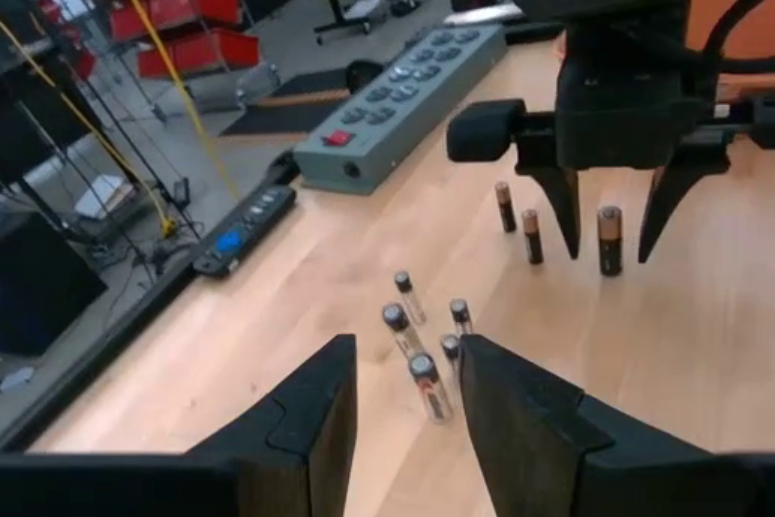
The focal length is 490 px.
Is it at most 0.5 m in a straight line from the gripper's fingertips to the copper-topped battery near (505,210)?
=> yes
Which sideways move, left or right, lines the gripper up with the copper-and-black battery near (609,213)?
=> right
